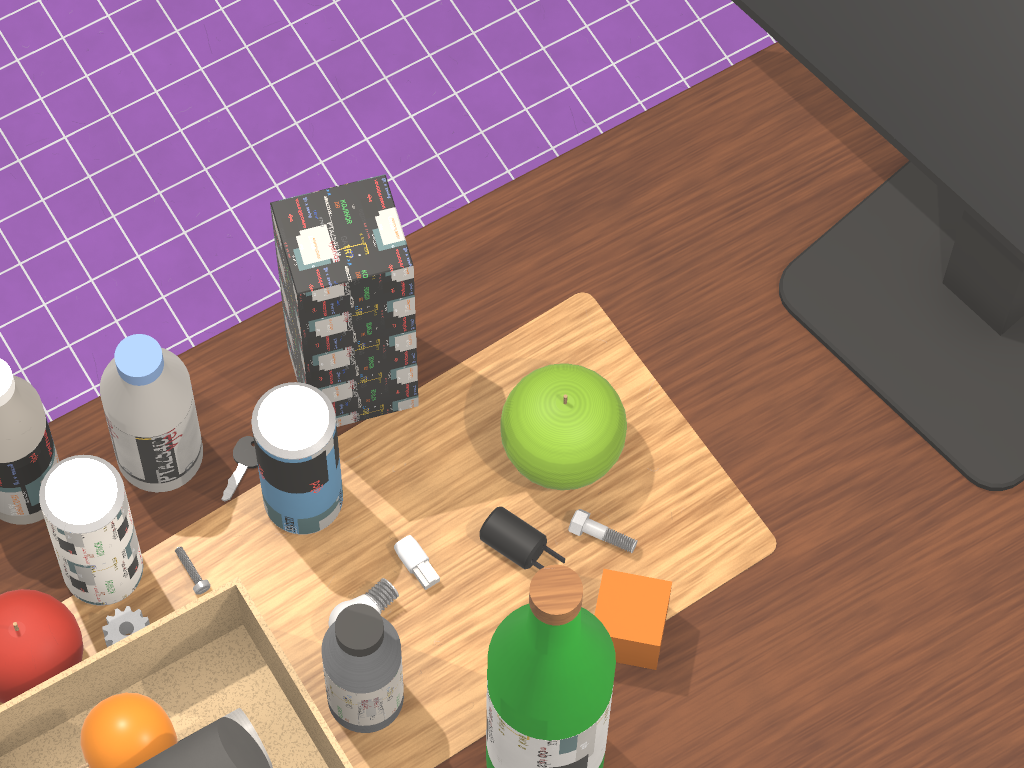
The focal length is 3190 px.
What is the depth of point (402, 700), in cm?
205.9
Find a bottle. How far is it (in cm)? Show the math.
Pixel: (549, 680)
Edge pixels: (487, 666), (615, 666)
Span in pixels = 615 - 487 = 128 px
Actual span: about 7.5 cm
Distance = focal length * actual span / span in pixels = 3190 * 7.5 / 128 = 186.9 cm
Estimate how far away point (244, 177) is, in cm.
325.7
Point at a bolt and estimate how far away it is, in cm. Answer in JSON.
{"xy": [192, 572], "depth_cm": 209.5}
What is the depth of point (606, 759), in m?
2.054
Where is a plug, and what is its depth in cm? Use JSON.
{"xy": [515, 539], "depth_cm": 208.9}
